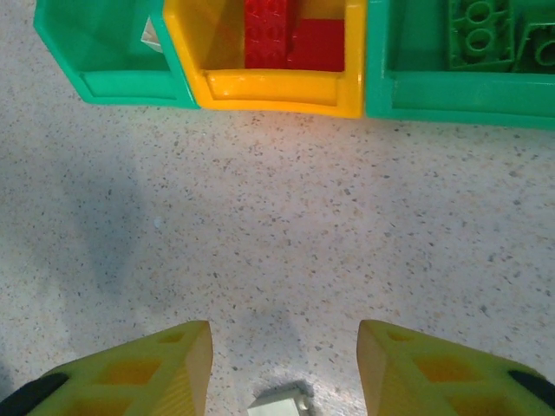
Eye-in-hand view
Seen from the wrist camera, the green bin seen at (451,91) is offset from the fingertips by 4 inches to the right.
The yellow bin seen at (264,87) is located 7 inches from the end effector's fingertips.
Ignoring sideways offset, the green bin seen at (451,91) is ahead of the fingertips along the gripper's axis by 5 inches.
The gripper-frame vertical offset from the gripper line to the green bin seen at (451,91) comes out to 2 inches up.
